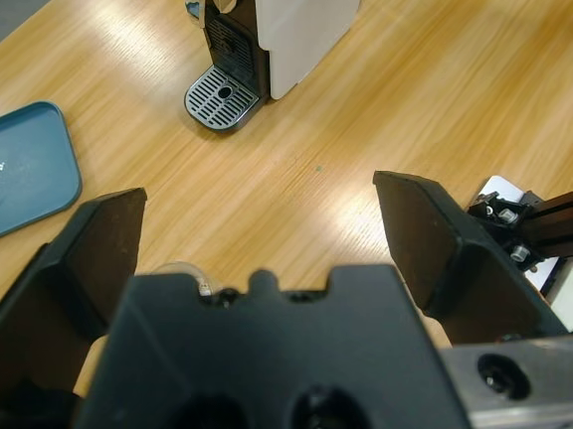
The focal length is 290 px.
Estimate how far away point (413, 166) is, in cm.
37.5
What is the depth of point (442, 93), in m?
0.400
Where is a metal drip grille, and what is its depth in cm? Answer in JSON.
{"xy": [218, 100], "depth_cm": 38.6}
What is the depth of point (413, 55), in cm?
41.8
